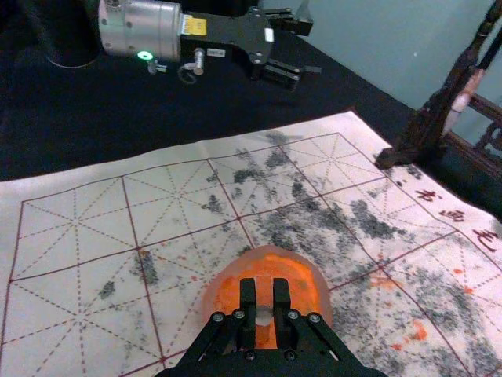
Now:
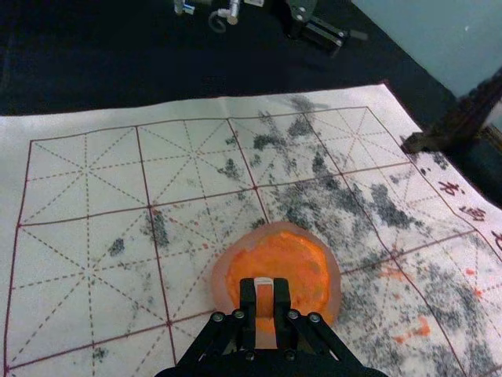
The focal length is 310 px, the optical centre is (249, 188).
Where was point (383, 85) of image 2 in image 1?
[350, 111]
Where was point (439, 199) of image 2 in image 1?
[418, 207]
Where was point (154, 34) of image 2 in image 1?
[134, 94]
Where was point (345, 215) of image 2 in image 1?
[328, 233]
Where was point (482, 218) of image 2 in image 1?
[462, 219]
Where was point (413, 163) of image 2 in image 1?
[388, 177]
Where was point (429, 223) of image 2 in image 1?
[411, 230]
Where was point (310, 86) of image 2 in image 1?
[282, 121]
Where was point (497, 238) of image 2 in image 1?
[479, 235]
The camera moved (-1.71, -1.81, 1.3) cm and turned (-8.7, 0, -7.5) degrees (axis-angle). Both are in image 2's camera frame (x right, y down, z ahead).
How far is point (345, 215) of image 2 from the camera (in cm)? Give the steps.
In image 1: (328, 233)
Lens distortion: small
Without the rotation = (328, 233) rotated by (8.7, 0, 7.5) degrees = (324, 196)
Shift in x = 324 - 345 = -21 px
Pixels from centre = 324 - 249 = 75 px
Depth = (focal length · move right - pixels from centre · move ahead) / shift = (310 · (-1.71) - 75 · 1.3) / (-21) = (-530.1 - 97.5) / (-21) = -627.6 / (-21) = 29.9 cm
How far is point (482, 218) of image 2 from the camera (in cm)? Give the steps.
In image 1: (462, 219)
Lens distortion: small
Without the rotation = (462, 219) rotated by (8.7, 0, 7.5) degrees = (457, 199)
Shift in x = 457 - 482 = -25 px
Pixels from centre = 457 - 249 = 208 px
Depth = (focal length · move right - pixels from centre · move ahead) / shift = (310 · (-1.71) - 208 · 1.3) / (-25) = (-530.1 - 270.4) / (-25) = -800.5 / (-25) = 32.0 cm
